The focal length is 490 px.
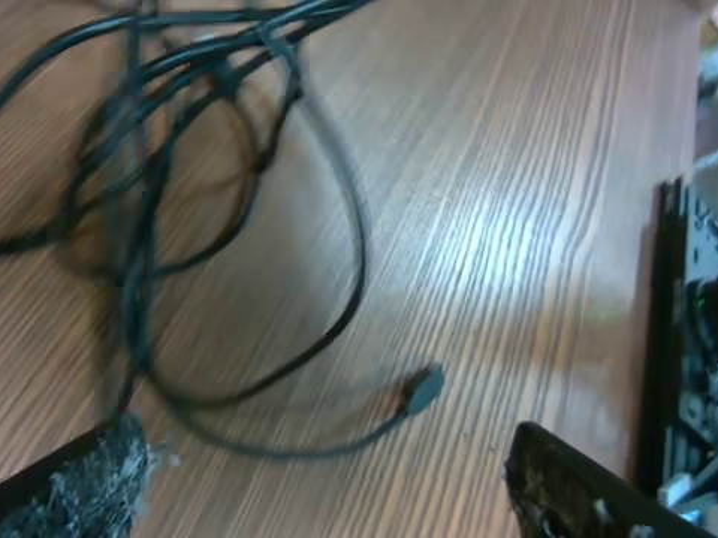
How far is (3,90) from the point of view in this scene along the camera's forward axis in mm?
183

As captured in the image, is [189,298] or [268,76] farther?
[268,76]

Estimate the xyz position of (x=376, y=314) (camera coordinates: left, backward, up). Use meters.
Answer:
(-0.009, -0.256, -0.024)

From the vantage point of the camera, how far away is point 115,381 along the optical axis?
18.1cm

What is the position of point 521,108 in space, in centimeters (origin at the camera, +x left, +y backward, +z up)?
(-12.4, -37.7, 12.3)

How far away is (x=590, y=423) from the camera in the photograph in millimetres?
332

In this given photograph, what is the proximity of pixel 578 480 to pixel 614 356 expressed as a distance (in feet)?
1.10

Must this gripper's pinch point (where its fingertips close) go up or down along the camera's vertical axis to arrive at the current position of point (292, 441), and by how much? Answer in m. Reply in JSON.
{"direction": "down", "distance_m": 0.043}

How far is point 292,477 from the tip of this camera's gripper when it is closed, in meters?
0.13

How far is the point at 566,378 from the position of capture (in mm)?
330

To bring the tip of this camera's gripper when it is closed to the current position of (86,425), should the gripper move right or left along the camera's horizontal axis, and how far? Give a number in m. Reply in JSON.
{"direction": "left", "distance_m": 0.095}

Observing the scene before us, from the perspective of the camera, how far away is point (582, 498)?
0.232 feet

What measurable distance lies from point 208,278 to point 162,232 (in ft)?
0.09

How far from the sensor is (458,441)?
0.875 feet

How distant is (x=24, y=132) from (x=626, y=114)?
49.0 centimetres

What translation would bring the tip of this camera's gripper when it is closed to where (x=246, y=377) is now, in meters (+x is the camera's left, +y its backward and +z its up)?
(0.044, -0.115, -0.013)

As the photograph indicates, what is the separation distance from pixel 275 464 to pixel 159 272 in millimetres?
96

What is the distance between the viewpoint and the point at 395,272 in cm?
27.0

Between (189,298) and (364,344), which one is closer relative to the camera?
(189,298)

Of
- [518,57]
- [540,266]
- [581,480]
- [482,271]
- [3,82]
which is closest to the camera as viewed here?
[581,480]

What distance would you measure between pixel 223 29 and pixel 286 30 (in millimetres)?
38

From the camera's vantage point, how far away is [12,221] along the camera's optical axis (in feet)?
0.57

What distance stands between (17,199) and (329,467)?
17.1 cm

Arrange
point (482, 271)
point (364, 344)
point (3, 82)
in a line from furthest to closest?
1. point (482, 271)
2. point (364, 344)
3. point (3, 82)

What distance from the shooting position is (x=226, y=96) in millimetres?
237

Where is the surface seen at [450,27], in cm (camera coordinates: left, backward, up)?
(-6.6, -35.3, 17.4)

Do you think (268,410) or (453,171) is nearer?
(268,410)
